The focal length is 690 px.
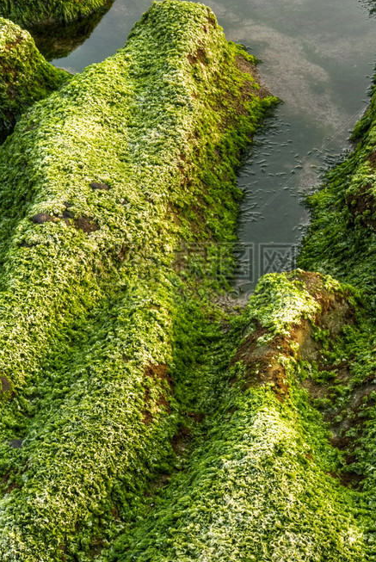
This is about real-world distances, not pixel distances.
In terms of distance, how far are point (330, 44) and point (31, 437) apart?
15.7 meters

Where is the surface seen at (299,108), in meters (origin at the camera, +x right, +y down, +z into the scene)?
(2.99, -4.60, 18.28)

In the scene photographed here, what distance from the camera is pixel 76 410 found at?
9512 millimetres

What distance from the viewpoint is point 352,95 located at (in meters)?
18.3

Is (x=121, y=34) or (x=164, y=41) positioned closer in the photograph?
(x=164, y=41)

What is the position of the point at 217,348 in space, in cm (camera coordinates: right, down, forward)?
(50, 115, 1160)

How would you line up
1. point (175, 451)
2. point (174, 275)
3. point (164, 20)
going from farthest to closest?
point (164, 20)
point (174, 275)
point (175, 451)

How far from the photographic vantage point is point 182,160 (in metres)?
14.6

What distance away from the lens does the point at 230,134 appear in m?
16.6

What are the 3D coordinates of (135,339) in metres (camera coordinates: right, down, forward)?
(-0.81, 0.90, 10.63)

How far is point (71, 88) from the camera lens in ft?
51.2

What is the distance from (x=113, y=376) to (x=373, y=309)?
4.72 metres

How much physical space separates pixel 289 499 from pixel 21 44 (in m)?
13.7

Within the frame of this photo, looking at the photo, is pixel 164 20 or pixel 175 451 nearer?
pixel 175 451

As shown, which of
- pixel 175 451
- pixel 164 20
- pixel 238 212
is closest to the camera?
pixel 175 451

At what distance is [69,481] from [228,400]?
2620 mm

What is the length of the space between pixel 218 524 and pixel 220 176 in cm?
923

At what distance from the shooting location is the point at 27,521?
330 inches

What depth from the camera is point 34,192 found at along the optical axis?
506 inches

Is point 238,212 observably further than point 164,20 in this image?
No

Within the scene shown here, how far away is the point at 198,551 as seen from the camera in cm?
779

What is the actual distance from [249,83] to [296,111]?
153cm

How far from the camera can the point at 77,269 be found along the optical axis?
11.6m
